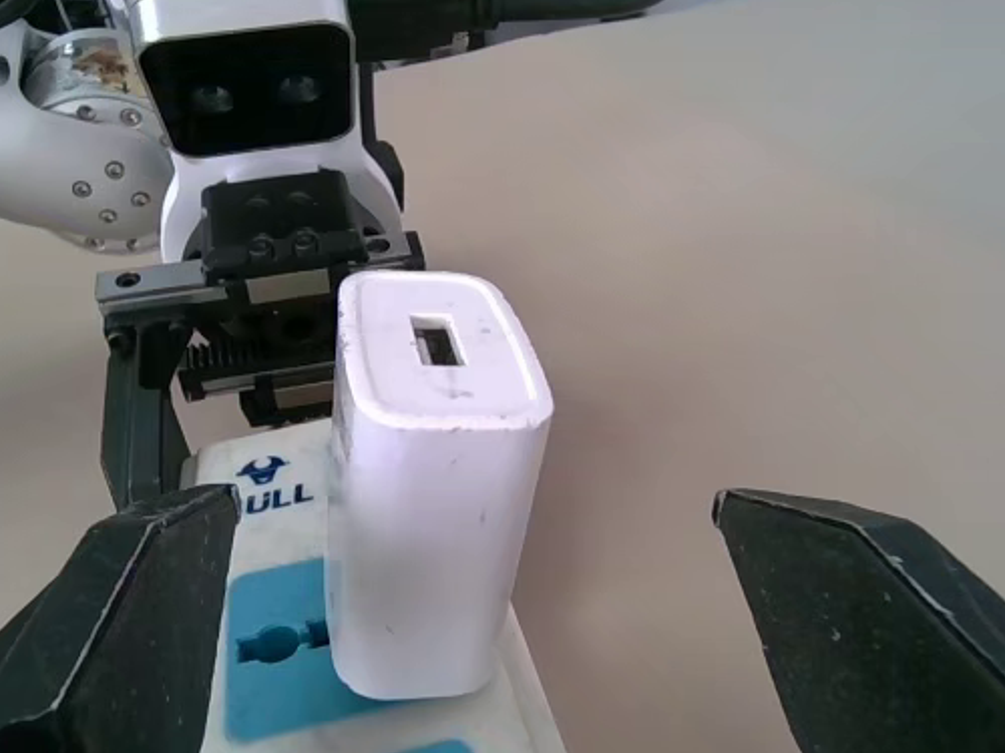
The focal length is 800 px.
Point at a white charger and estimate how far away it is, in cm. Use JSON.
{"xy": [439, 488], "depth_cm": 10.0}
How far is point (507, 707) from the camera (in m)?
0.121
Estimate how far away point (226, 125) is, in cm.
16.9
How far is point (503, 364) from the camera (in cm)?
10.4
